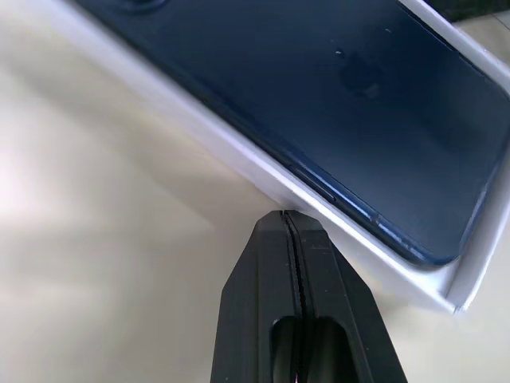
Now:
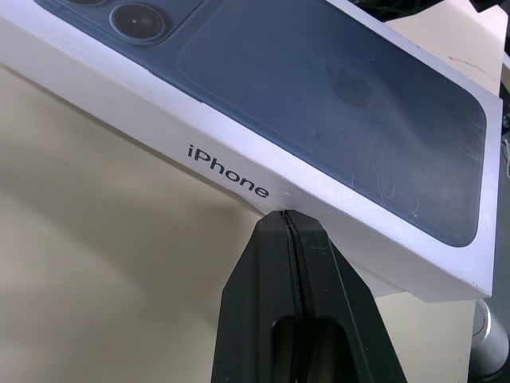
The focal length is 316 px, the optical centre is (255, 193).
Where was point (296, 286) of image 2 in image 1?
on the gripper
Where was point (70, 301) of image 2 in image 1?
[114, 366]
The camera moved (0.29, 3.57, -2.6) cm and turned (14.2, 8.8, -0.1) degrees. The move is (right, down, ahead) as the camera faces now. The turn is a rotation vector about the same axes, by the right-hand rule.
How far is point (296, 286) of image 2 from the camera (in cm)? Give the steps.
Match in image 1: it moves with the camera, so can't triangulate
Estimated depth ≈ 6.4 cm
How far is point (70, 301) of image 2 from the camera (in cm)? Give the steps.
Match in image 1: (114, 366)
Lens distortion: small
With the camera's turn undone = (114, 366) rotated by (-14.2, -8.8, 0.1) degrees = (11, 513)
Shift in y = 513 − 301 = 212 px
Pixels from centre = 513 − 193 = 320 px
Depth = (focal length × move down − pixels from centre × move ahead) / shift = (316 × 3.57 − 320 × (-2.6)) / 212 = (1128.12 − (-832)) / 212 = 1960.12 / 212 = 9.2 cm
